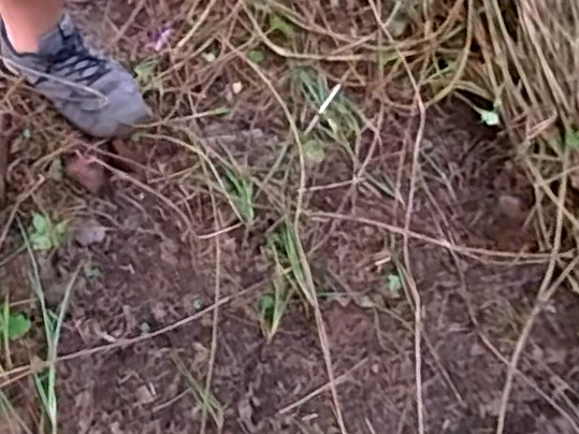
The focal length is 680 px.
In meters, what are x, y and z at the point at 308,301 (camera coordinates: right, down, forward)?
(0.019, 0.100, 0.817)

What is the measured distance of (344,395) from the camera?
80.0 centimetres

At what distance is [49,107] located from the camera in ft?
2.923

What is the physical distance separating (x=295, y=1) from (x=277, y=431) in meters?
0.601

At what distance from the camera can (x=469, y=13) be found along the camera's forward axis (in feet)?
2.835

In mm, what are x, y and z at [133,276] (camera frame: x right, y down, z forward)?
(-193, 74, 810)

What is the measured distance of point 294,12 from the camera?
99.3 centimetres

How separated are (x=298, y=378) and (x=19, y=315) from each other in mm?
333

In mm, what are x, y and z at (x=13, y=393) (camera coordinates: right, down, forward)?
(-303, 195, 703)

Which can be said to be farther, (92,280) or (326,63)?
(326,63)

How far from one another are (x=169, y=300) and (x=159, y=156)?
0.220 metres

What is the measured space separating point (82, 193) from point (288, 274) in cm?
28.4

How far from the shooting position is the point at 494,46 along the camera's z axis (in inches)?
33.01

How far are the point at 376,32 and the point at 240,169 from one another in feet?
0.856

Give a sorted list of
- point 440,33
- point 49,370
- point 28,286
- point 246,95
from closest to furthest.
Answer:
1. point 49,370
2. point 28,286
3. point 440,33
4. point 246,95

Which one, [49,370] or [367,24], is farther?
[367,24]

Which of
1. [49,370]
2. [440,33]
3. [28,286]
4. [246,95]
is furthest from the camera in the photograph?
[246,95]

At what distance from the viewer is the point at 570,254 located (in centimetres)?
76.2

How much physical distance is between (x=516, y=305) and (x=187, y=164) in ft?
1.473

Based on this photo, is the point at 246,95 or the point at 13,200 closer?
the point at 13,200

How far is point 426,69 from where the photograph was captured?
0.907 m

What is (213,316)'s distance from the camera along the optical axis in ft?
2.632

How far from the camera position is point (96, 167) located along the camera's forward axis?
0.860 metres
